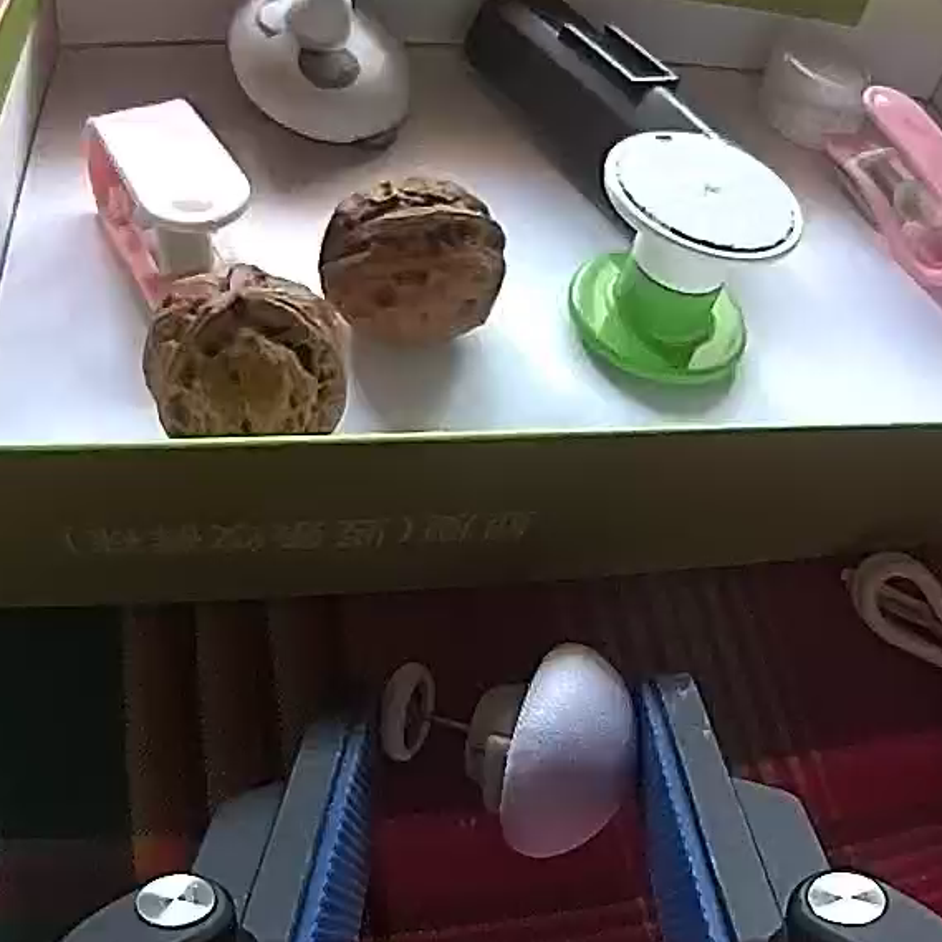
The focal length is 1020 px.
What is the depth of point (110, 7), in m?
0.20
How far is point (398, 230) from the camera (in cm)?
15.5
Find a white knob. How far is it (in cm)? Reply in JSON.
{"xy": [567, 770], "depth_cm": 10.9}
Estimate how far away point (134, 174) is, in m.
0.15
